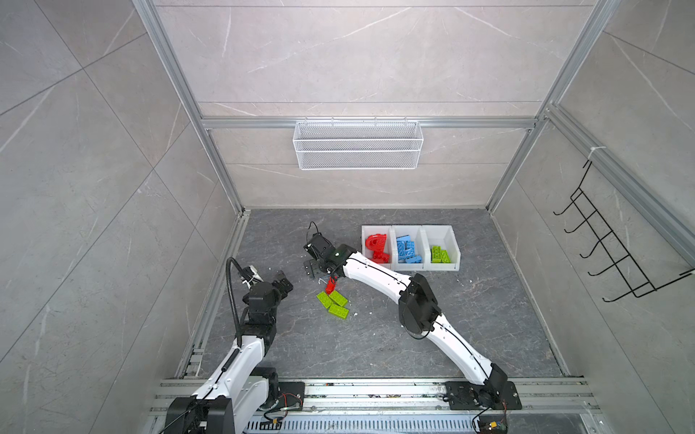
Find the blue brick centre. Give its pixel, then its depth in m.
(403, 251), 1.005 m
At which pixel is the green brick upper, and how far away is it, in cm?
(335, 295), 93.5 cm
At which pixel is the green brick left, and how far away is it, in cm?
(324, 299), 93.5 cm
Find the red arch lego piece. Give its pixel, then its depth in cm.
(376, 242), 104.5 cm
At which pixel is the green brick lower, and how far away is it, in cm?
(343, 313), 89.6 cm
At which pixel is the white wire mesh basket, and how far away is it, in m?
(396, 148), 0.899 m
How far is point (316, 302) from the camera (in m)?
0.939
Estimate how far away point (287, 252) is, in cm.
107.6
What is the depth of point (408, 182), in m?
1.167
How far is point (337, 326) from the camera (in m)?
0.885
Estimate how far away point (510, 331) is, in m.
0.879
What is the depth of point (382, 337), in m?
0.860
